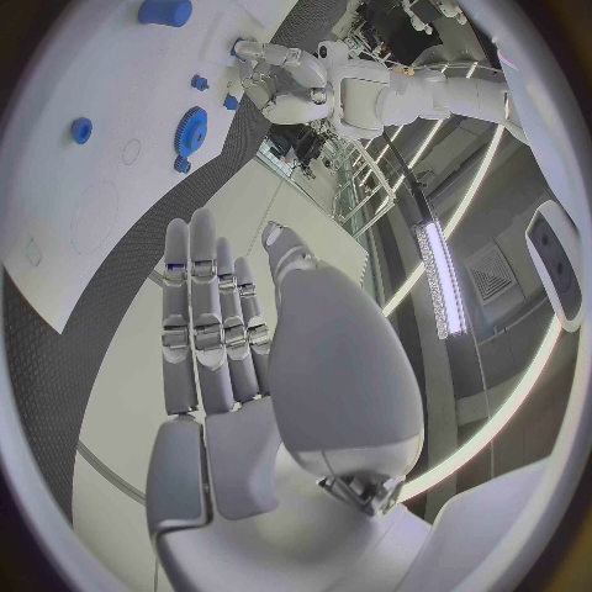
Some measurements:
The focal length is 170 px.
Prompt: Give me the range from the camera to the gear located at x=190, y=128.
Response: 6.2 in

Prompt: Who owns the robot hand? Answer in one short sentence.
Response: The photo can't show who owns the robot hand.

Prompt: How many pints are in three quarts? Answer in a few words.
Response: Six pints

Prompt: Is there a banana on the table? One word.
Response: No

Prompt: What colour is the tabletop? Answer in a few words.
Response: White or pale grey

